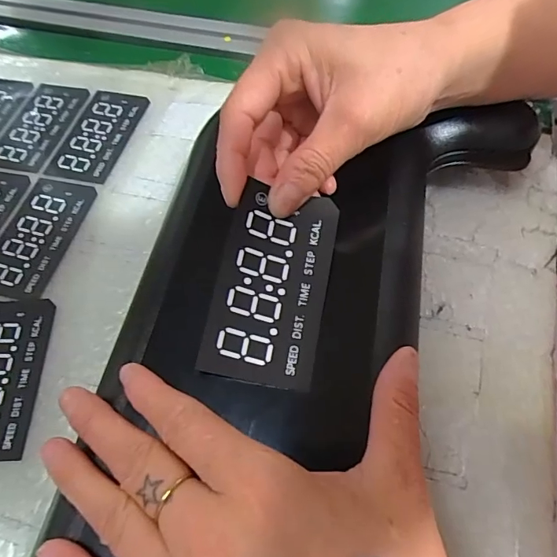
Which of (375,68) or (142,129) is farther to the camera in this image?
(142,129)

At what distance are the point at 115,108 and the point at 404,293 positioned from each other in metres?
0.273

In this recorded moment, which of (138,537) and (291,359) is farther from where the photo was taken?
(291,359)

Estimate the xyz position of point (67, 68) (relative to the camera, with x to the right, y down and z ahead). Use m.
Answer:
(-0.179, -0.179, 0.390)

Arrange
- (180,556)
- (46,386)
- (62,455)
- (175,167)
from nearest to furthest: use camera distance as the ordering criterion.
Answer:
(180,556) < (62,455) < (46,386) < (175,167)

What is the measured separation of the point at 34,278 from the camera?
285mm

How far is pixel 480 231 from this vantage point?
0.280 meters

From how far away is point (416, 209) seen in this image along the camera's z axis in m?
0.262

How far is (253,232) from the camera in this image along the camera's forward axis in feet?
0.706

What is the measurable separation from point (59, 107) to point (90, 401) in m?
0.277

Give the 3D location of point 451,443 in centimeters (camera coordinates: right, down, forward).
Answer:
(8.4, 8.0, 22.3)

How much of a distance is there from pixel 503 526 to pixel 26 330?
267mm

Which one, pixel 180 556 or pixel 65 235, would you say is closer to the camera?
pixel 180 556

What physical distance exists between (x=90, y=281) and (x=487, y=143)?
0.841 feet

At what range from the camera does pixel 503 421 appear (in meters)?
0.227

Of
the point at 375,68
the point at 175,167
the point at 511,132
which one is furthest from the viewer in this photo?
the point at 175,167

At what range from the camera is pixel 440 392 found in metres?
0.234

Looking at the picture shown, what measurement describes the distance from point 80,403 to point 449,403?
0.567 feet

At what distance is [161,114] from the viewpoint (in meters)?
0.355

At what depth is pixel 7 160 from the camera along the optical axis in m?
0.338

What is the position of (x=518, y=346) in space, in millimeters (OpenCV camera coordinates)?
(128, 36, 245)

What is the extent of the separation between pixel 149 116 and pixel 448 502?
324 millimetres

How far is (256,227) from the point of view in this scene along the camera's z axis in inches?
8.51
